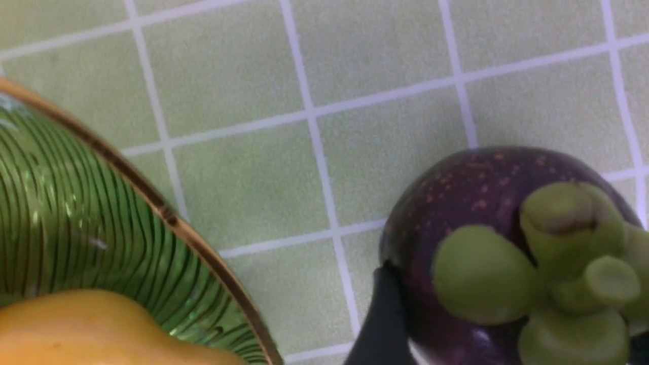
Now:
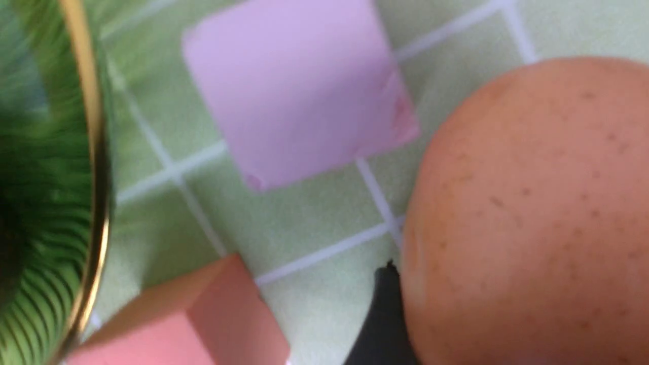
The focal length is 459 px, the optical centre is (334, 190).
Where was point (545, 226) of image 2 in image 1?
out of view
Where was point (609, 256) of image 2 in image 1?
out of view
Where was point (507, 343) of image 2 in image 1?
out of view
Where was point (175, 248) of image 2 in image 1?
out of view
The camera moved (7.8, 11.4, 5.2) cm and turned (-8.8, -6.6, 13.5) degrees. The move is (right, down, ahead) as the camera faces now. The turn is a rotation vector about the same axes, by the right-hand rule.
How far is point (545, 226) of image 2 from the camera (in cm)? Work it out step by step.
Same point in image 1: out of view, so can't triangulate
Estimated depth ≈ 6.9 cm
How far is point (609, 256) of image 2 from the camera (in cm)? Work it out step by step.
Same point in image 1: out of view, so can't triangulate
Estimated depth ≈ 6.7 cm
